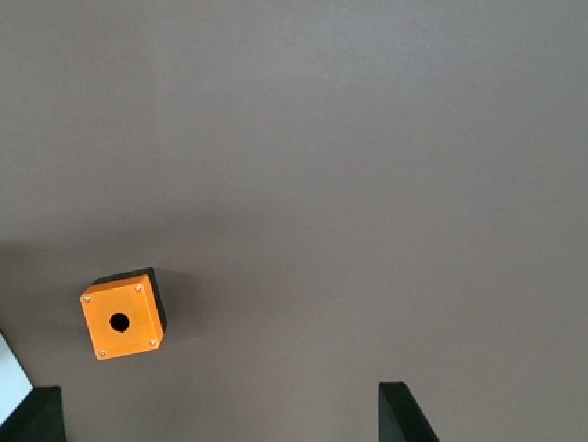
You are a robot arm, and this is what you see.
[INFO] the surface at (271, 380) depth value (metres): 0.677
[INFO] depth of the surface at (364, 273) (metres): 0.654
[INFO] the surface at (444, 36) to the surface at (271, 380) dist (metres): 0.456
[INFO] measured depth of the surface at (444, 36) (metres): 0.599
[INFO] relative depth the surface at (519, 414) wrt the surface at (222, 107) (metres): 0.105
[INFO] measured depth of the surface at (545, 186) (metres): 0.643
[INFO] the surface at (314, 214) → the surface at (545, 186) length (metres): 0.272
